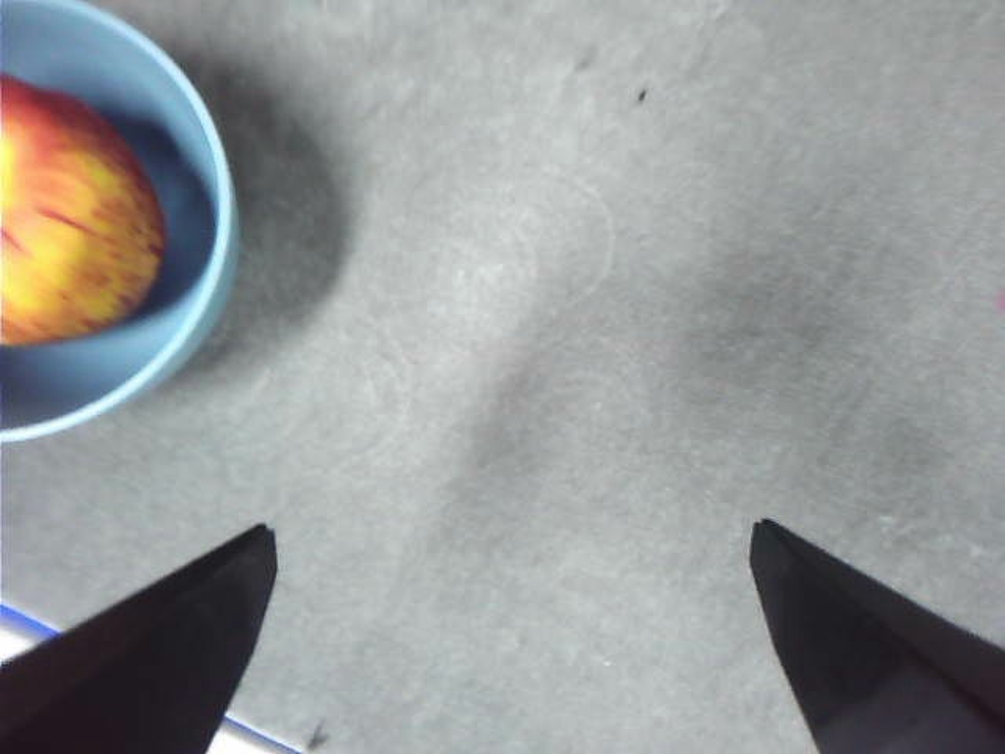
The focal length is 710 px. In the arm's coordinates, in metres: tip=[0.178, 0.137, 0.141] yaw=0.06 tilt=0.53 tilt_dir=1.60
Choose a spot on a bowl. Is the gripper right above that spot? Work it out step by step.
Bowl: pixel (65, 46)
Spot straight below the gripper: (507, 517)
Gap right in the image ≈ -0.133 m
Gap up in the image ≈ 0.136 m
Image right, in the arm's axes = (cos(yaw), sin(yaw)) = (cos(0.06), sin(0.06)) = (0.998, 0.060)
Image up, in the arm's axes = (-sin(yaw), cos(yaw)) = (-0.060, 0.998)
Move = gap right * image right + gap up * image up = -0.133 * (0.998, 0.060) + 0.136 * (-0.060, 0.998) = (-0.141, 0.128) m
New position = tip + move = (0.178, 0.137) + (-0.141, 0.128) = (0.037, 0.265) m
Length of the move = sqrt((-0.141)^2 + 0.128^2) = 0.190 m
Lined up (within 0.02 m)? 0.190 >= 0.02, so no
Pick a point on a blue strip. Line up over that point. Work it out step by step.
Blue strip: pixel (11, 616)
Spot straight below the gripper: (507, 517)
Gap right in the image ≈ -0.159 m
Gap up in the image ≈ -0.034 m
Image right, in the arm's axes = (cos(yaw), sin(yaw)) = (cos(0.06), sin(0.06)) = (0.998, 0.060)
Image up, in the arm's axes = (-sin(yaw), cos(yaw)) = (-0.060, 0.998)
Move = gap right * image right + gap up * image up = -0.159 * (0.998, 0.060) + (-0.034) * (-0.060, 0.998) = (-0.157, -0.043) m
New position = tip + move = (0.178, 0.137) + (-0.157, -0.043) = (0.021, 0.094) m
Length of the move = sqrt((-0.157)^2 + (-0.043)^2) = 0.163 m
Lined up before moving (within 0.02 m)? 0.163 >= 0.02, so no
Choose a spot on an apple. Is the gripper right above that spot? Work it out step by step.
Apple: pixel (82, 219)
Spot straight below the gripper: (507, 517)
Gap right in the image ≈ -0.113 m
Gap up in the image ≈ 0.078 m
Image right, in the arm's axes = (cos(yaw), sin(yaw)) = (cos(0.06), sin(0.06)) = (0.998, 0.060)
Image up, in the arm's axes = (-sin(yaw), cos(yaw)) = (-0.060, 0.998)
Move = gap right * image right + gap up * image up = -0.113 * (0.998, 0.060) + 0.078 * (-0.060, 0.998) = (-0.117, 0.071) m
New position = tip + move = (0.178, 0.137) + (-0.117, 0.071) = (0.061, 0.208) m
Length of the move = sqrt((-0.117)^2 + 0.071^2) = 0.137 m
Lined up (within 0.02 m)? 0.137 >= 0.02, so no
